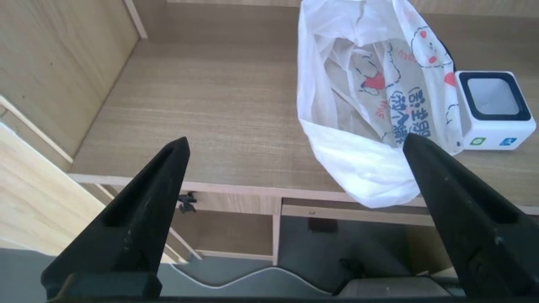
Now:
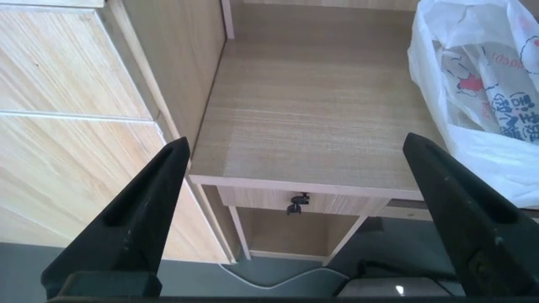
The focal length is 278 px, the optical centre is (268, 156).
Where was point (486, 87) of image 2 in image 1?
[386, 85]
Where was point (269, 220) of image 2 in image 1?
[218, 220]
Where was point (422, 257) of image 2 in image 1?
[376, 258]
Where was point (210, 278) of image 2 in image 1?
[162, 276]
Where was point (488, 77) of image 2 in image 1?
[389, 75]
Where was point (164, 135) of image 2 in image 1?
[18, 134]
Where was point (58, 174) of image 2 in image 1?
out of view
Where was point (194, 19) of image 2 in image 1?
[65, 19]
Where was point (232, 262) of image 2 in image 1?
[182, 261]
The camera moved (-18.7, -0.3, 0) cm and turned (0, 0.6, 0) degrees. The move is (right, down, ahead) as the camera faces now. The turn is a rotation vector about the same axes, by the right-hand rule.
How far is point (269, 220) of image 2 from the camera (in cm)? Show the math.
In image 1: (218, 220)
Lens distortion: small
With the camera's turn undone = (218, 220) rotated by (0, -0.6, 0) degrees = (215, 220)
Shift in x = 215 - 269 = -54 px
Pixels from centre = 215 - 268 = -53 px
Depth = (focal length * move right - pixels from centre * move ahead) / shift = (278 * (-18.7) - (-53) * 0) / (-54) = (-5198.6 - 0) / (-54) = -5198.6 / (-54) = 96.3 cm
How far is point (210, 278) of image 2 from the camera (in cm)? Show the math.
In image 1: (162, 276)
Lens distortion: small
With the camera's turn undone = (162, 276) rotated by (0, -0.6, 0) degrees = (159, 276)
Shift in x = 159 - 210 = -51 px
Pixels from centre = 159 - 268 = -109 px
Depth = (focal length * move right - pixels from centre * move ahead) / shift = (278 * (-18.7) - (-109) * 0) / (-51) = (-5198.6 - 0) / (-51) = -5198.6 / (-51) = 101.9 cm
